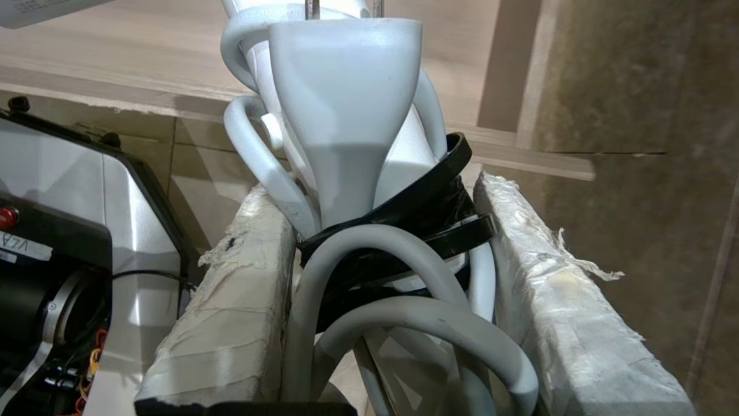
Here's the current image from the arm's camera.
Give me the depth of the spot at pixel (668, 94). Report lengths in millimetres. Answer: 426 millimetres, roughly.
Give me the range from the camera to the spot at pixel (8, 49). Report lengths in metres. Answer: It's about 0.48 metres away.
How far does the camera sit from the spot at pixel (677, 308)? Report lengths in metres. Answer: I'd say 0.38 metres.
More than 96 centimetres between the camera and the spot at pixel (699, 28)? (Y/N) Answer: N.
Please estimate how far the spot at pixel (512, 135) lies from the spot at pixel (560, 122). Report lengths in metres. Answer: They're about 0.18 metres apart.
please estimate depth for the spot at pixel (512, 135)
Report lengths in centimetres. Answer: It's 46 centimetres away.
